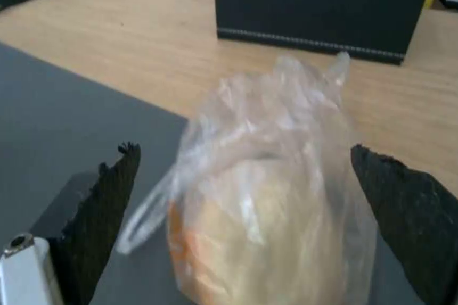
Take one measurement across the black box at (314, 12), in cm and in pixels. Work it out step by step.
Physical span ≈ 20.0 cm
Opposite edges: (216, 12), (419, 12)
Span in the image = 419 − 216 = 203 px
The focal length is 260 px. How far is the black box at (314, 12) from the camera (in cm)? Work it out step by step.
Distance from the camera = focal length × physical span ÷ span in the image = 260 × 20.0 ÷ 203 = 25.6 cm
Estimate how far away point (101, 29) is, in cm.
34.5
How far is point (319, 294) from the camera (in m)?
0.108
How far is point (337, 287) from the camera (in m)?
0.115
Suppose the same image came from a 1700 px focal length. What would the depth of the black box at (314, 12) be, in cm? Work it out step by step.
Distance from the camera = focal length × physical span ÷ span in the image = 1700 × 20.0 ÷ 203 = 167.5 cm
